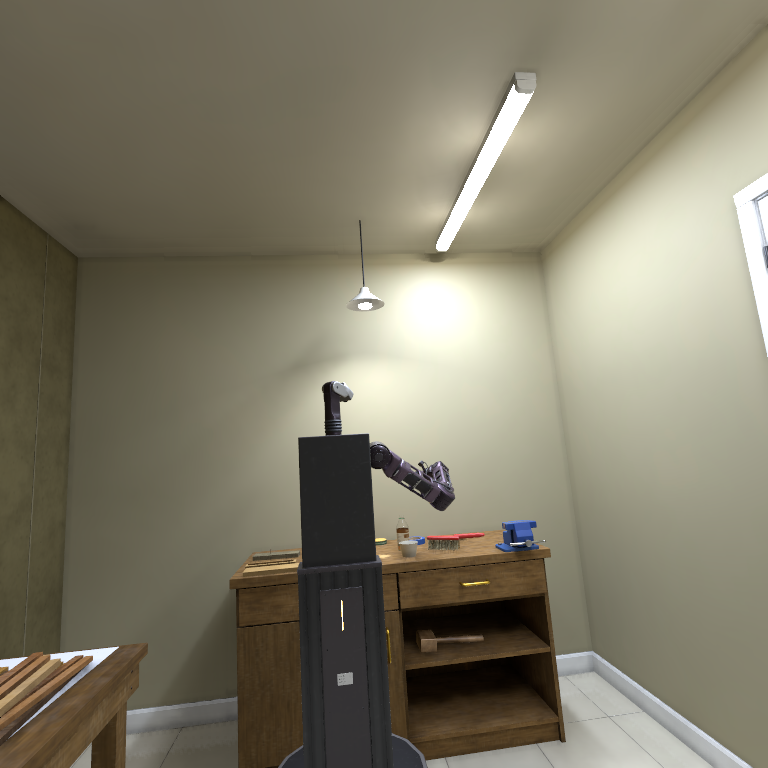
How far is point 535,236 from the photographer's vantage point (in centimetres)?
269.9

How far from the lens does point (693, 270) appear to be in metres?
1.720

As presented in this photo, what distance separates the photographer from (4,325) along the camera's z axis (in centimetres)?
196.1

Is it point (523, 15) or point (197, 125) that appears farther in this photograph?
point (197, 125)

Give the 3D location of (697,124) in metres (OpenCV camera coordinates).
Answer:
(1.167, -0.966, 1.671)

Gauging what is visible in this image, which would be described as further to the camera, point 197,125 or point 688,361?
point 688,361

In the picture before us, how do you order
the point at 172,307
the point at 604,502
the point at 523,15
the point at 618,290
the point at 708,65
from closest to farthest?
the point at 523,15 < the point at 708,65 < the point at 618,290 < the point at 604,502 < the point at 172,307

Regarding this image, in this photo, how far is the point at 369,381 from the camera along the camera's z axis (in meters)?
2.649

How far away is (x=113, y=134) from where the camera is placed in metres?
1.666

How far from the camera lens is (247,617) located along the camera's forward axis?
6.052 feet

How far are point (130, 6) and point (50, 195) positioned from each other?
1.134 m

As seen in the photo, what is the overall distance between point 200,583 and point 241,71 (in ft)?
7.570

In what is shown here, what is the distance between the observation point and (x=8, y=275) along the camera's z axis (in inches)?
78.77

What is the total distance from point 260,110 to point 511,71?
0.876 meters

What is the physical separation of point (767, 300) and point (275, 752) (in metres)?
2.408

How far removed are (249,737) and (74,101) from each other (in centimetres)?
241.4

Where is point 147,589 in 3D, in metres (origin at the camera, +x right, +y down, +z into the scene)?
(-1.228, 1.067, 2.331)

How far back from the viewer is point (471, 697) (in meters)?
2.141

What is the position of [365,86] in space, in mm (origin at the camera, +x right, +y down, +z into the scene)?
(-63, -1012, 1528)

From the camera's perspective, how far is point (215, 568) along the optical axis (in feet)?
7.823

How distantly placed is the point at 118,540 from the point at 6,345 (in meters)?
1.094

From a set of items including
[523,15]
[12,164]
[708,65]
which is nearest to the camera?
[523,15]

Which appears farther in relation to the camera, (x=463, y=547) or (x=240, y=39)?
(x=463, y=547)
